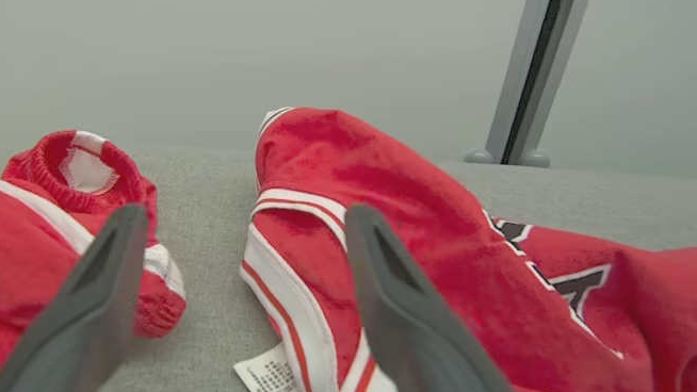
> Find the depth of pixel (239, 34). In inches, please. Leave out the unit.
25.8
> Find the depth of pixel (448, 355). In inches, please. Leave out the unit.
2.9
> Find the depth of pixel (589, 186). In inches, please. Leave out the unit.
17.0
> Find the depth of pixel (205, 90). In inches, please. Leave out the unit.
27.0
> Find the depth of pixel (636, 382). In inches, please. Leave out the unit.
8.4
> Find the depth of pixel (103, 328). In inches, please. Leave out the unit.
2.9
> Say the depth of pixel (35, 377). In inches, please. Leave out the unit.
2.4
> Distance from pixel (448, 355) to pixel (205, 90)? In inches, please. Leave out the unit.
26.2
